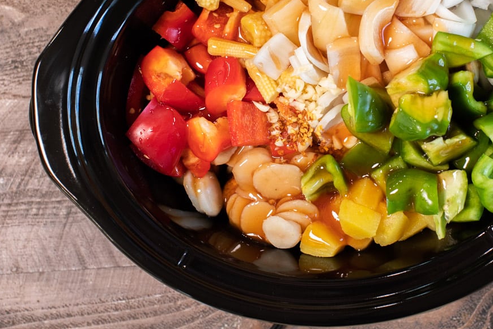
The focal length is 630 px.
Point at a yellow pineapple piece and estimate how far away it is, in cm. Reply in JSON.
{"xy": [321, 240], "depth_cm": 39.6}
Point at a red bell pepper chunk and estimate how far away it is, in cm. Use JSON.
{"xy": [158, 137], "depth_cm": 39.9}
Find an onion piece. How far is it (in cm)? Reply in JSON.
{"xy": [375, 28], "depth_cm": 39.0}
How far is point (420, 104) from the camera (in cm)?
36.4
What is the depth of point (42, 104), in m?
0.37
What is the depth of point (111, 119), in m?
0.39
